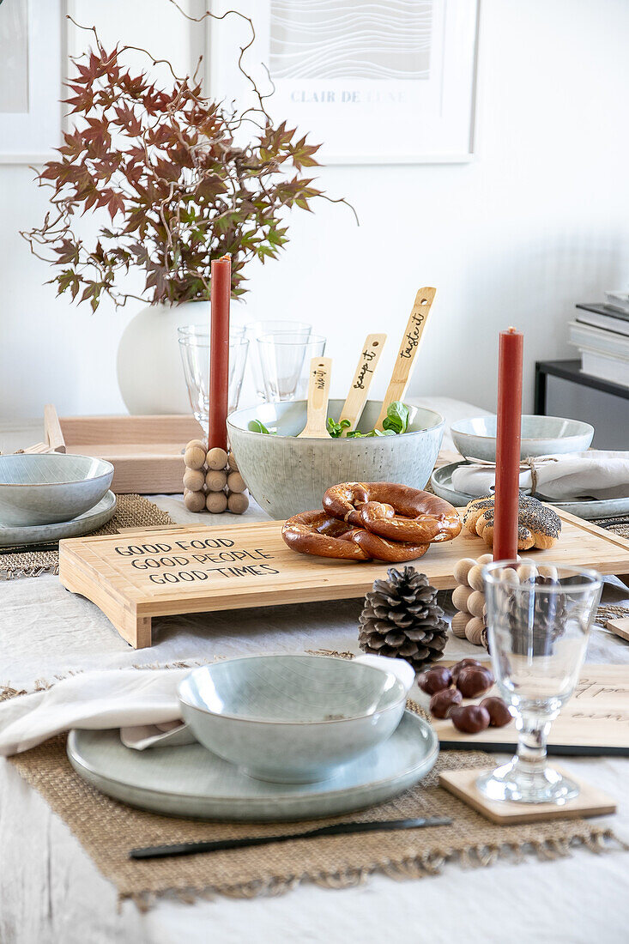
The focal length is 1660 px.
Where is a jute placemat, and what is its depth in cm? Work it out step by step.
Location: (299, 855)
Opposite edges: (72, 831), (619, 845)
Span in the image = sqrt((619 - 72)^2 + (845 - 831)^2) = 547 px
True span ≈ 37.1 cm
Depth = focal length * true span / span in the image = 1660 * 37.1 / 547 = 112.6 cm
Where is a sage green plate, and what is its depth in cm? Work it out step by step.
Location: (243, 793)
Opposite edges: (81, 776), (432, 765)
Span in the image = sqrt((432 - 81)^2 + (776 - 765)^2) = 351 px
True span ≈ 25.0 cm
Depth = focal length * true span / span in the image = 1660 * 25.0 / 351 = 118.2 cm
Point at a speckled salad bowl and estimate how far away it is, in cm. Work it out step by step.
Location: (292, 714)
Opposite edges: (182, 714), (402, 714)
Span in the image = 402 - 182 = 220 px
True span ≈ 16.0 cm
Depth = focal length * true span / span in the image = 1660 * 16.0 / 220 = 120.7 cm
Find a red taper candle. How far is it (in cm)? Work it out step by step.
Location: (507, 444)
Opposite edges: (505, 559), (511, 328)
Span in the image = sqrt((511 - 505)^2 + (559 - 328)^2) = 231 px
True span ≈ 21.7 cm
Depth = focal length * true span / span in the image = 1660 * 21.7 / 231 = 155.9 cm
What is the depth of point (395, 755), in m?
1.22
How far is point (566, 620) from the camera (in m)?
1.16
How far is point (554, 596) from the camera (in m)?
1.16
